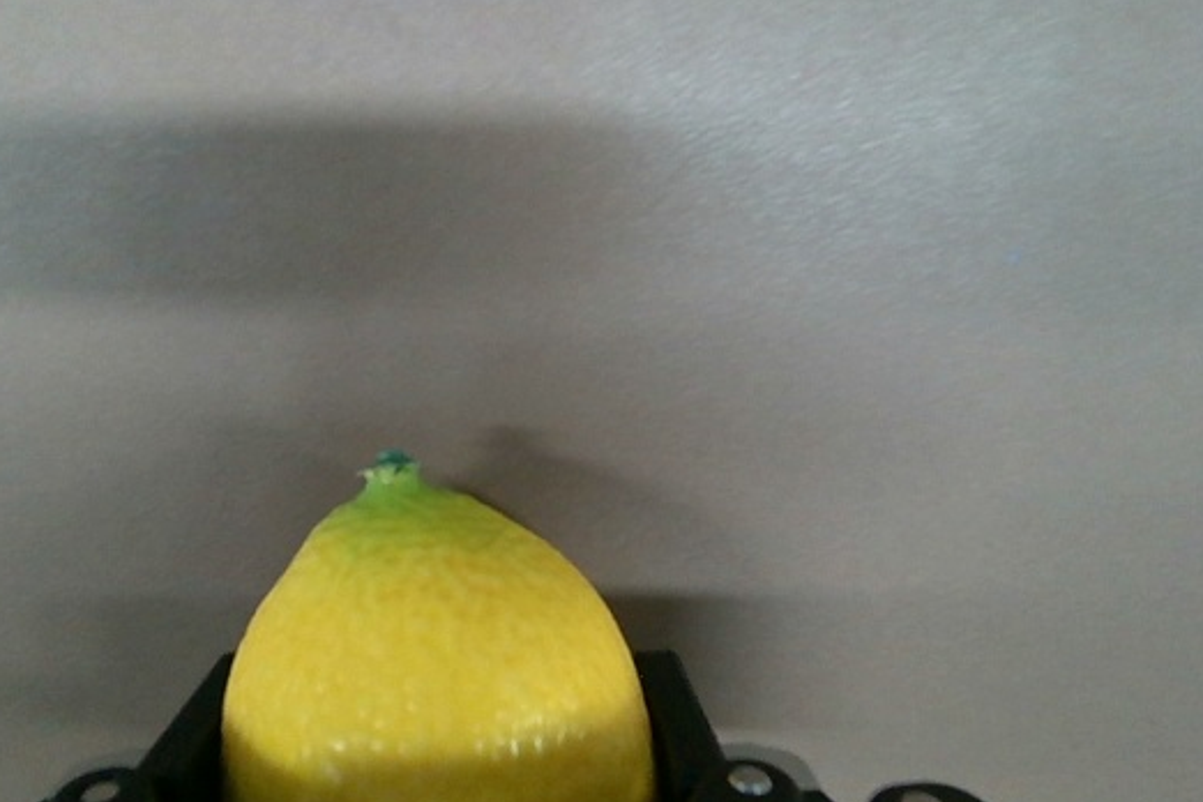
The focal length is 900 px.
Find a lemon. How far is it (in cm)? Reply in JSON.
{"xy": [436, 722], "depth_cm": 11.6}
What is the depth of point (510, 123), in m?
0.148
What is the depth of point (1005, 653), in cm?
16.4
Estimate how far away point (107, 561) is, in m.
0.168
